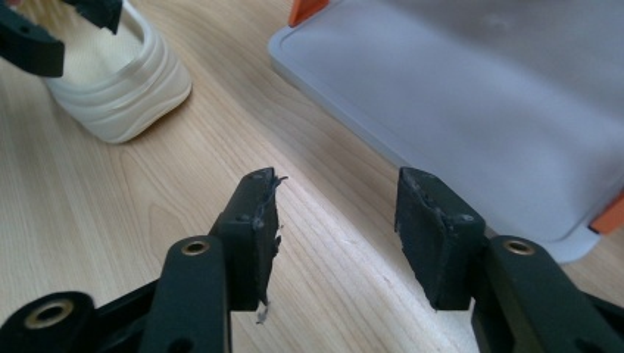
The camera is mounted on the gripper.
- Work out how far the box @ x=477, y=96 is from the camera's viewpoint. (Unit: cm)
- Approximately 19.7 centimeters.
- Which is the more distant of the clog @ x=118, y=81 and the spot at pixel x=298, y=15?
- The spot at pixel x=298, y=15.
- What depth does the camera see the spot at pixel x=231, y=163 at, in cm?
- 21.3 centimeters, roughly.
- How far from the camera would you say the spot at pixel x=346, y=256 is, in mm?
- 171 millimeters or so.
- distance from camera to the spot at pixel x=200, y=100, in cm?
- 24.9 centimeters from the camera.
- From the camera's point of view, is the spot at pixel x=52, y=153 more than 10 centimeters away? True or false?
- true
